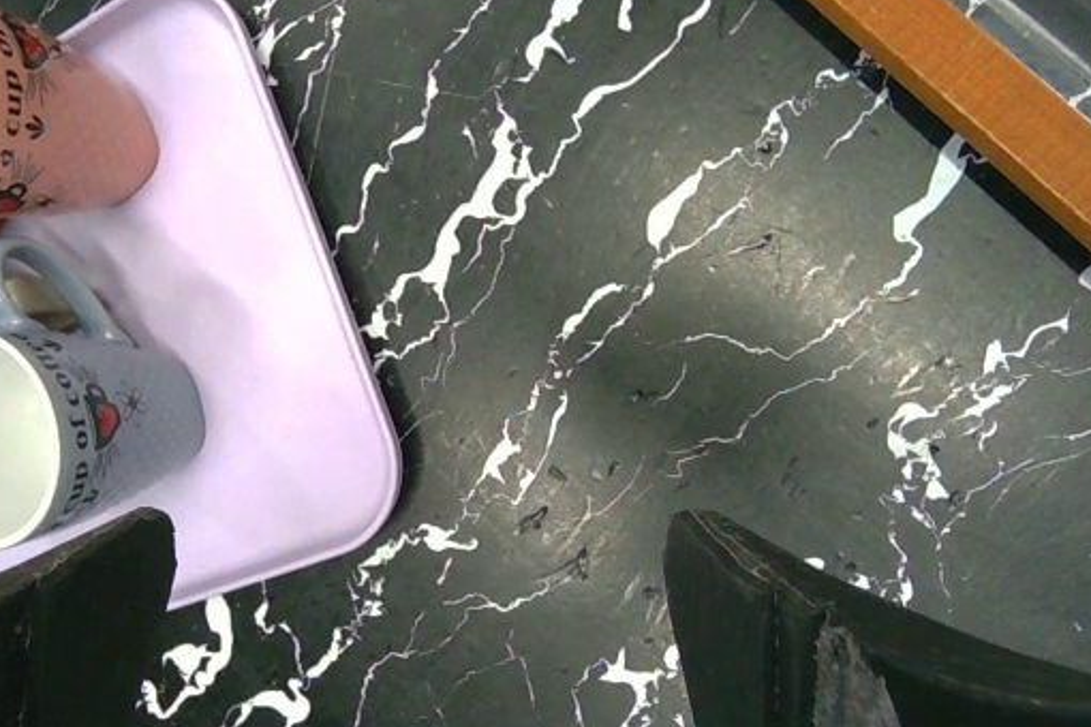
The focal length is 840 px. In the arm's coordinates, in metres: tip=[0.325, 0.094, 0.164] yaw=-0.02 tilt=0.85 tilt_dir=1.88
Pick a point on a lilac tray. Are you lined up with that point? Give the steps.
Lilac tray: pixel (212, 266)
Spot straight below the gripper: (574, 442)
Error right in the picture ≈ -0.139 m
Error up in the picture ≈ 0.063 m
Picture right, in the arm's axes = (cos(yaw), sin(yaw)) = (cos(-0.02), sin(-0.02)) = (1.000, -0.020)
Picture up, in the arm's axes = (-sin(yaw), cos(yaw)) = (0.020, 1.000)
Move = error right × picture right + error up × picture up = -0.139 × (1.000, -0.020) + 0.063 × (0.020, 1.000) = (-0.138, 0.066) m
Goal = tip + move = (0.325, 0.094) + (-0.138, 0.066) = (0.187, 0.160) m
Distance to move = √((-0.138)² + 0.066²) = 0.153 m
Lined up (within 0.02 m)? 0.153 ≥ 0.02, so no
